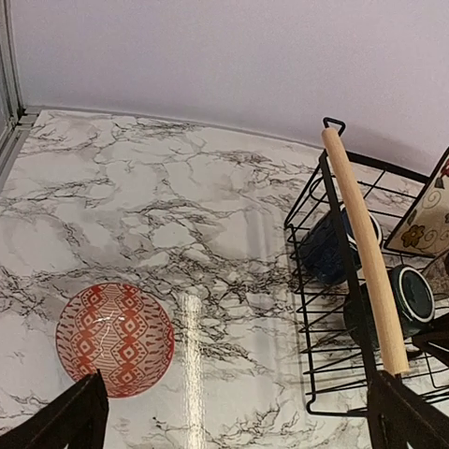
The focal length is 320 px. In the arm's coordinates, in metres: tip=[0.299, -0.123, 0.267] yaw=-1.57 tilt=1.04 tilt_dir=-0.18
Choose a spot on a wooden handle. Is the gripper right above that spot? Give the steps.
Wooden handle: pixel (388, 326)
Spot straight below the gripper: (168, 407)
Offset right in the picture ≈ 0.135 m
Offset up in the picture ≈ 0.045 m
Picture right, in the arm's axes = (cos(yaw), sin(yaw)) = (cos(-1.57), sin(-1.57)) = (0.001, -1.000)
Picture up, in the arm's axes = (-sin(yaw), cos(yaw)) = (1.000, 0.001)
Move = offset right * picture right + offset up * picture up = 0.135 * (0.001, -1.000) + 0.045 * (1.000, 0.001) = (0.045, -0.135) m
New position = tip + move = (0.299, -0.123) + (0.045, -0.135) = (0.344, -0.258) m
Distance to move = sqrt(0.045^2 + (-0.135)^2) = 0.142 m
Lined up (within 0.02 m)? 0.142 >= 0.02, so no
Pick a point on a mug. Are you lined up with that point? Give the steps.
Mug: pixel (319, 253)
Spot straight below the gripper: (168, 407)
Offset right in the picture ≈ 0.179 m
Offset up in the picture ≈ 0.191 m
Picture right, in the arm's axes = (cos(yaw), sin(yaw)) = (cos(-1.57), sin(-1.57)) = (0.001, -1.000)
Picture up, in the arm's axes = (-sin(yaw), cos(yaw)) = (1.000, 0.001)
Move = offset right * picture right + offset up * picture up = 0.179 * (0.001, -1.000) + 0.191 * (1.000, 0.001) = (0.191, -0.179) m
New position = tip + move = (0.299, -0.123) + (0.191, -0.179) = (0.490, -0.302) m
Distance to move = sqrt(0.191^2 + (-0.179)^2) = 0.262 m
Lined up (within 0.02 m)? 0.262 >= 0.02, so no
